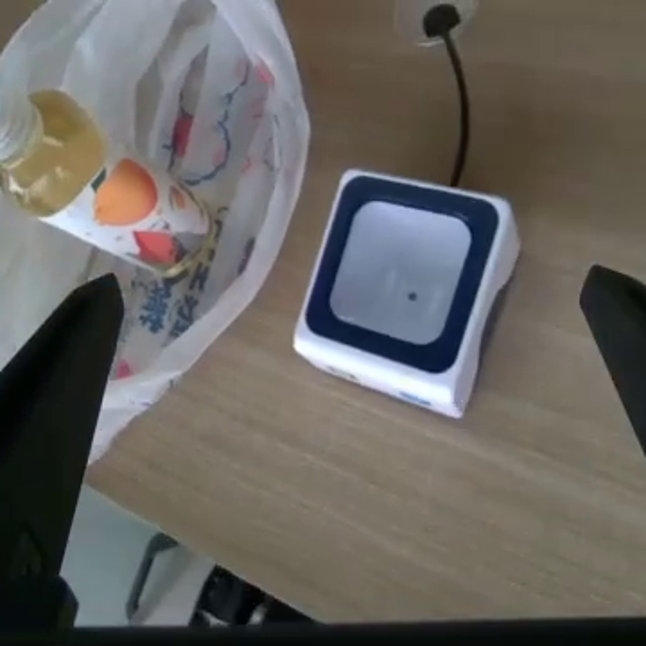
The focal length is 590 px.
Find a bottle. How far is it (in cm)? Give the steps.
Position in the image: (94, 191)
Edge pixels: (41, 215), (103, 137)
Apparent span = √((103 − 41)² + (215 − 137)²) = 100 px
Actual span ≈ 5.5 cm
Distance = focal length × actual span ÷ apparent span = 590 × 5.5 ÷ 100 = 32.5 cm
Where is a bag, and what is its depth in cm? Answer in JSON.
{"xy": [178, 70], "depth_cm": 46.4}
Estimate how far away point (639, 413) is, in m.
0.099
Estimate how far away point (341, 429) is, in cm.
36.5
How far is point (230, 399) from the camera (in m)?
0.397
